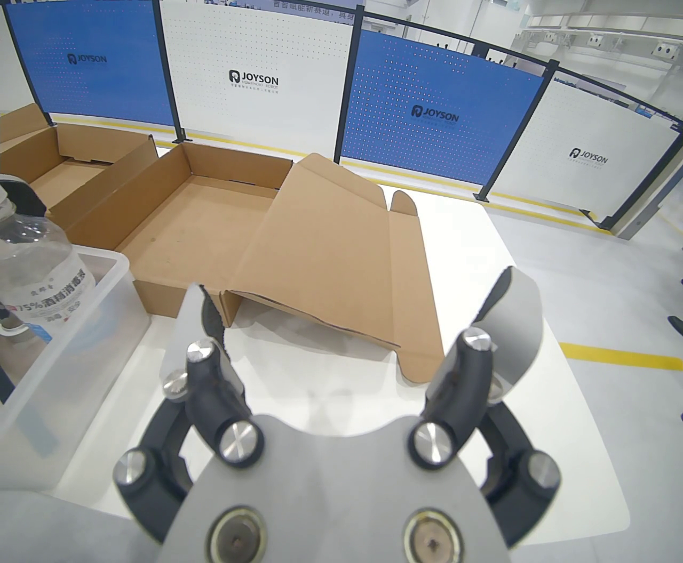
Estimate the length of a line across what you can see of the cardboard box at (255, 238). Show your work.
Actual span ≈ 48.2 cm
Edges: (105, 199), (430, 284)
Apparent span = √((430 − 105)² + (284 − 199)²) = 336 px
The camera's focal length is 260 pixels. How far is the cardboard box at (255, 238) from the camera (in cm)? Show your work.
Depth = focal length × actual span ÷ apparent span = 260 × 48.2 ÷ 336 = 37.3 cm
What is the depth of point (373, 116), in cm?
211.2
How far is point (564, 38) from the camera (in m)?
2.17
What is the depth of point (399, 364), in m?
0.29
